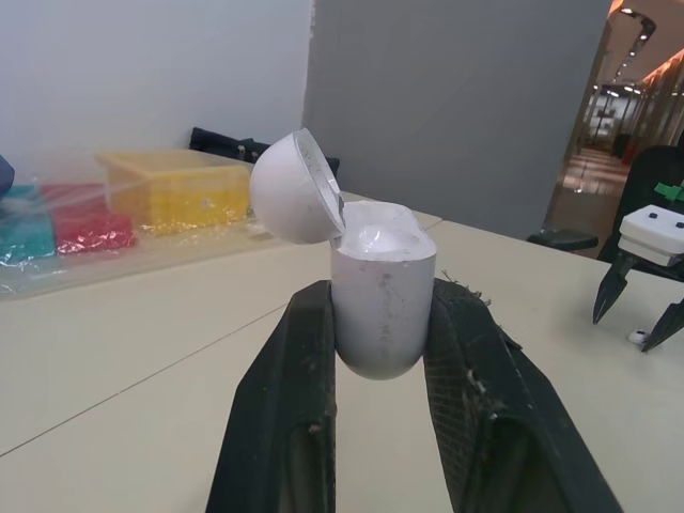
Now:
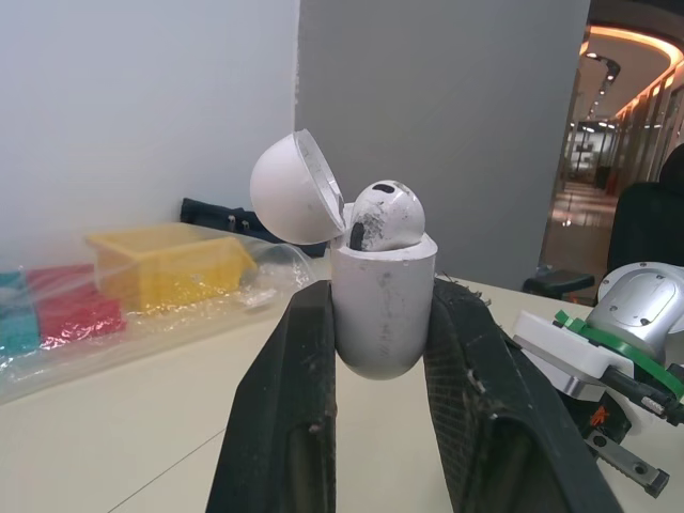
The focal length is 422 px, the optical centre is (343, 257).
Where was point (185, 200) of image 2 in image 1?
[195, 129]
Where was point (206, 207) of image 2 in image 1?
[216, 138]
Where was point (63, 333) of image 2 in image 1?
[79, 239]
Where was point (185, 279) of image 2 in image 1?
[195, 200]
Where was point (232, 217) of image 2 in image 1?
[242, 147]
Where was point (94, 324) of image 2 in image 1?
[108, 233]
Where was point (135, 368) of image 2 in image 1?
[145, 277]
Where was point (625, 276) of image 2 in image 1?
moved
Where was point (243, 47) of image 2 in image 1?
out of view
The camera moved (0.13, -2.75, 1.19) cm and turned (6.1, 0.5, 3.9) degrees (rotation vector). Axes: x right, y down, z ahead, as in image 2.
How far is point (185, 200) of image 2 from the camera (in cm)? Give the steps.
Match in image 1: (195, 129)
Lens distortion: small
Corrected for the turn = (195, 129) rotated by (-6.1, -0.5, -3.9) degrees = (188, 186)
Disparity in y = 186 - 200 = -14 px
Pixels from centre = 186 - 257 = -71 px
Depth = (focal length * move down - pixels from centre * move ahead) / disparity = (422 * (-2.75) - (-71) * 1.19) / (-14) = (-1160.5 - (-84.49)) / (-14) = -1076.01 / (-14) = 76.9 cm
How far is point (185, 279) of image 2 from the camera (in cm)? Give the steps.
Match in image 1: (195, 200)
Lens distortion: small
Corrected for the turn = (195, 200) rotated by (-6.1, -0.5, -3.9) degrees = (190, 255)
Disparity in y = 255 - 279 = -24 px
Pixels from centre = 255 - 257 = -2 px
Depth = (focal length * move down - pixels from centre * move ahead) / disparity = (422 * (-2.75) - (-2) * 1.19) / (-24) = (-1160.5 - (-2.38)) / (-24) = -1158.12 / (-24) = 48.3 cm
